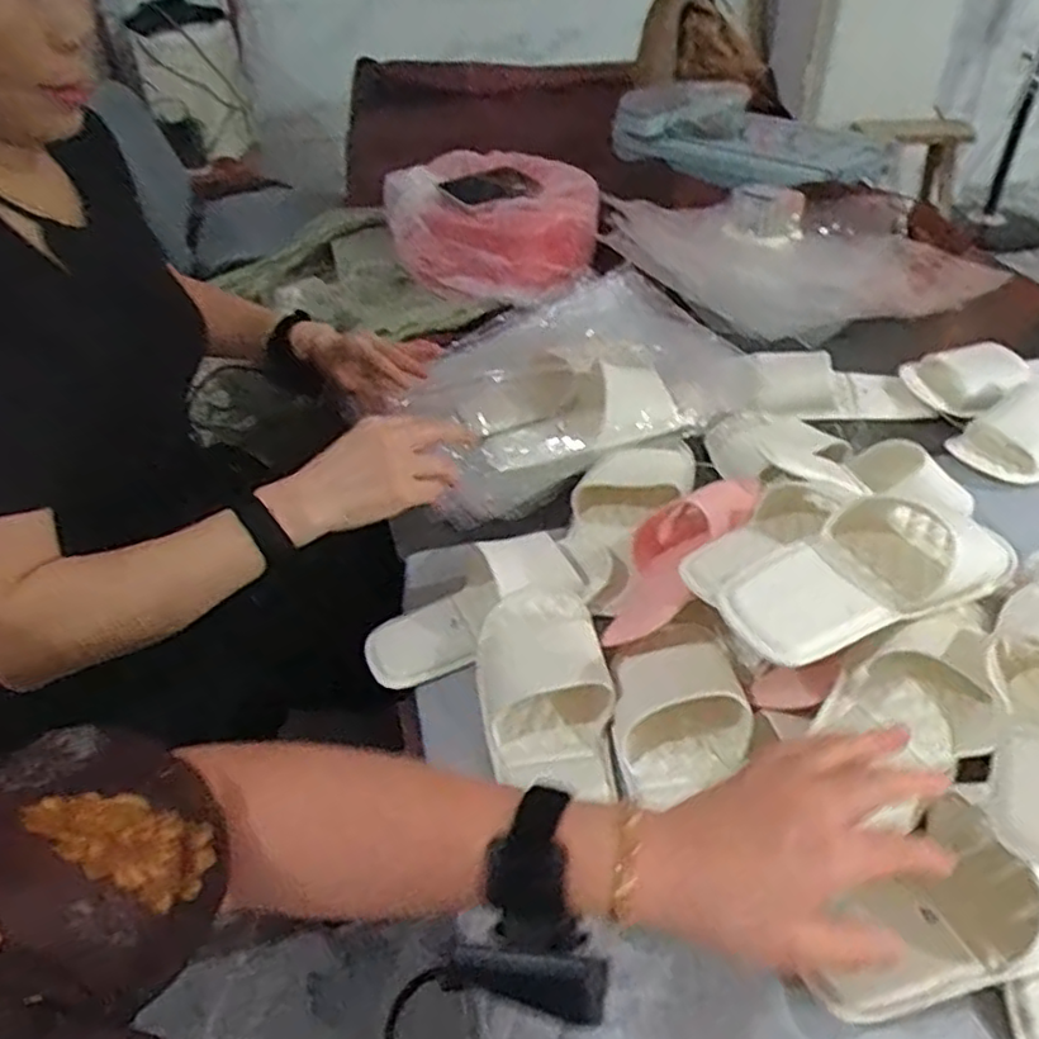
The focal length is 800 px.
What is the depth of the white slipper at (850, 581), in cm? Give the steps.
Edges: (734, 631), (991, 531)
True size across the view ≈ 19.3 cm
Apparent size = √((991 − 734)² + (631 − 531)²) = 276 px
Depth = focal length × true size / apparent size = 800 × 19.3 / 276 = 55.9 cm
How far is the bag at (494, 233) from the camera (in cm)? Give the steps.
Edges: (386, 221), (599, 221)
True size across the view ≈ 32.7 cm
Apparent size = 599 − 386 = 213 px
Depth = focal length × true size / apparent size = 800 × 32.7 / 213 = 122.8 cm
